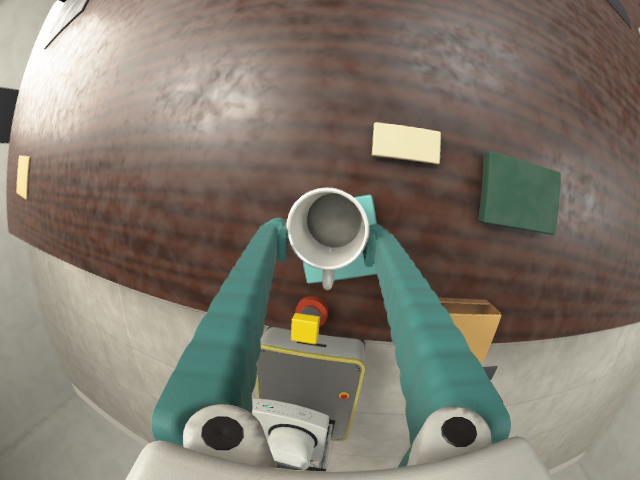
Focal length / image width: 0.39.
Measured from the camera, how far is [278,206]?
409 millimetres

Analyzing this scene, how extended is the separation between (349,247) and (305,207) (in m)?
0.078

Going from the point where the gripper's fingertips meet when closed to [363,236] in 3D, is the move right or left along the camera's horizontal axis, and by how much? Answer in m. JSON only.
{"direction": "right", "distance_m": 0.041}

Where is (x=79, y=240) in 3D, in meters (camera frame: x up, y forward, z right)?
(-0.002, 0.519, -0.755)

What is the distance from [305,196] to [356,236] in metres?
0.118

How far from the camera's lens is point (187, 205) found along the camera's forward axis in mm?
434

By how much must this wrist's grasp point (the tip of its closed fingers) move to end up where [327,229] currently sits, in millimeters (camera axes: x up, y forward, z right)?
(16, 52, 3)

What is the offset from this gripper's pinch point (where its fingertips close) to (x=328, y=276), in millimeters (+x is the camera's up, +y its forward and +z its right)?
(-42, -15, 2)

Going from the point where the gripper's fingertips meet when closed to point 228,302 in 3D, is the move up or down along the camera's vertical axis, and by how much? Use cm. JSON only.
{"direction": "down", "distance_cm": 2.7}

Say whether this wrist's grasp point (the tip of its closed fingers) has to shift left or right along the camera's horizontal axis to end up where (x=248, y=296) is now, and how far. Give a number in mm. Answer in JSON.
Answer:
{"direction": "left", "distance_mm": 42}

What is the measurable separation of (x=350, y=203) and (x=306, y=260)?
0.378 ft

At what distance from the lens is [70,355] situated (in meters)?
2.034

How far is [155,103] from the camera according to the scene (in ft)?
1.338

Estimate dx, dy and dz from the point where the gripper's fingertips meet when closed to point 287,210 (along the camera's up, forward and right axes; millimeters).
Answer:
(50, 105, -61)

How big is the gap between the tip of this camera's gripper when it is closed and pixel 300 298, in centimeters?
17.1

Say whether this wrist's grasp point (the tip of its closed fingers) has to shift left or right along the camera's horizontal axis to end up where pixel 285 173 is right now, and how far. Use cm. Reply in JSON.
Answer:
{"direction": "left", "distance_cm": 6.4}

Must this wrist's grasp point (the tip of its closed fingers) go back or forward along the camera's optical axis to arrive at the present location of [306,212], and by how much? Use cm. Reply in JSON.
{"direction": "forward", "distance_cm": 4.0}

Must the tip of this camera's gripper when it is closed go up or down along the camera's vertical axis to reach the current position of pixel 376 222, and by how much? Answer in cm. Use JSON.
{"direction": "up", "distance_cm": 2.9}

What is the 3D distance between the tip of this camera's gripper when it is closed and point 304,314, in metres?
0.140

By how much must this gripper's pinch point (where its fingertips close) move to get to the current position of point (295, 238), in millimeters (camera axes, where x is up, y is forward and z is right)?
(3, -14, -36)
